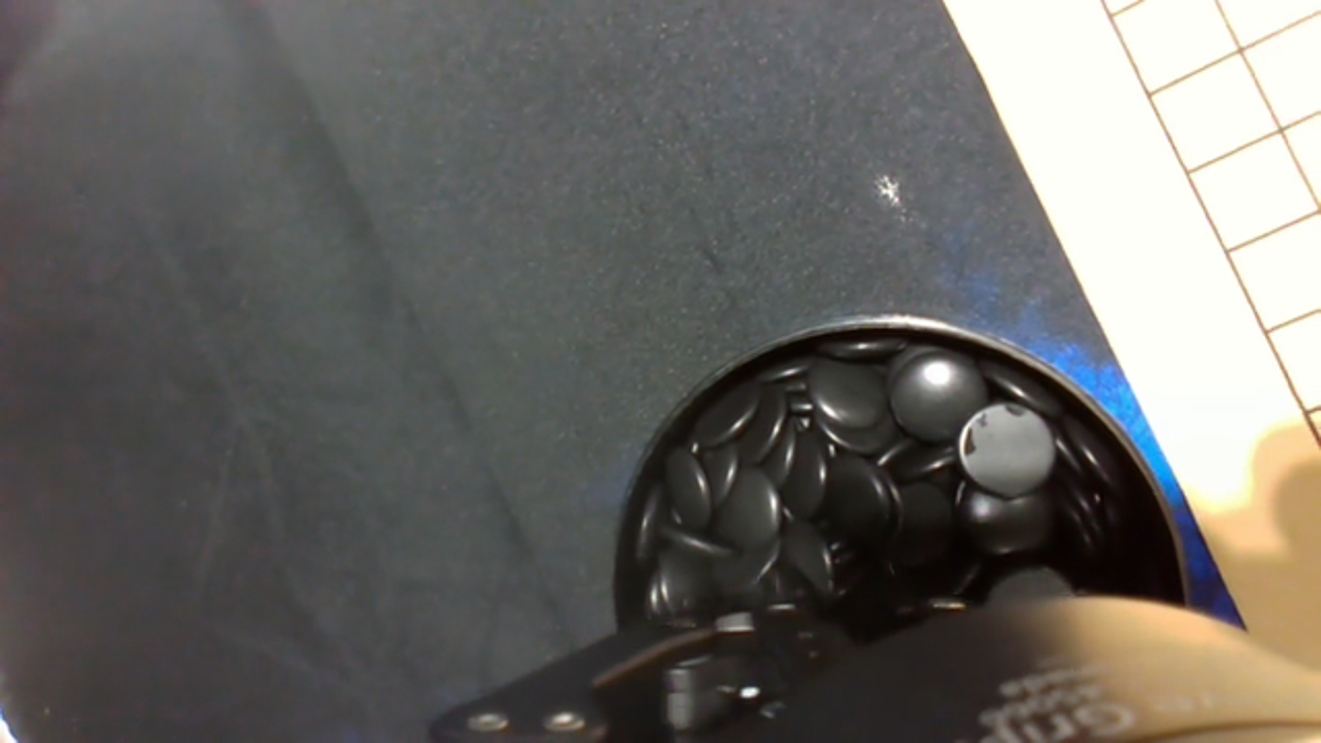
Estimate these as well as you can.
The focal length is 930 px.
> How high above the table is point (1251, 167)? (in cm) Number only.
0.0
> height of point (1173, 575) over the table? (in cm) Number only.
5.1
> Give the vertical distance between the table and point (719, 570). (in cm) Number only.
4.1
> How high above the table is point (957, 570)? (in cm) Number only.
4.3
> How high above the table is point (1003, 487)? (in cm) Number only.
4.6
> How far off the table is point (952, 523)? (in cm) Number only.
4.2
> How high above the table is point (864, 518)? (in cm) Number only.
4.1
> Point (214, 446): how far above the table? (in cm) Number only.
0.0
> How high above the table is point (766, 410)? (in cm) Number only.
4.0
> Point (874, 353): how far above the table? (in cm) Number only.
3.9
